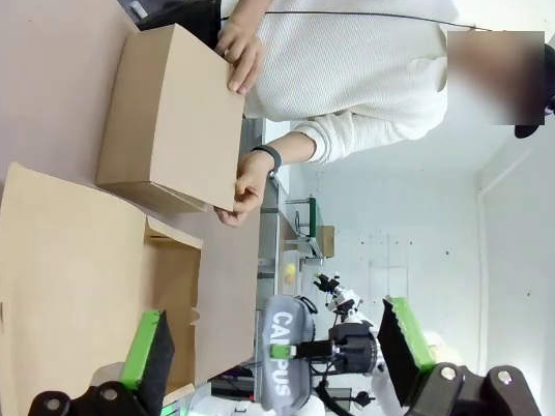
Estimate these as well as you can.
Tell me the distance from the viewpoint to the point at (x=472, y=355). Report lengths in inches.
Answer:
Around 114.4 inches.
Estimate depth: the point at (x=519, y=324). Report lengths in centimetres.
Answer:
Around 229.4 centimetres.
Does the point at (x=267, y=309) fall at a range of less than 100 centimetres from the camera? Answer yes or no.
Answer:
Yes.
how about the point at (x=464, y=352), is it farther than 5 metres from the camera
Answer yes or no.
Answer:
No.
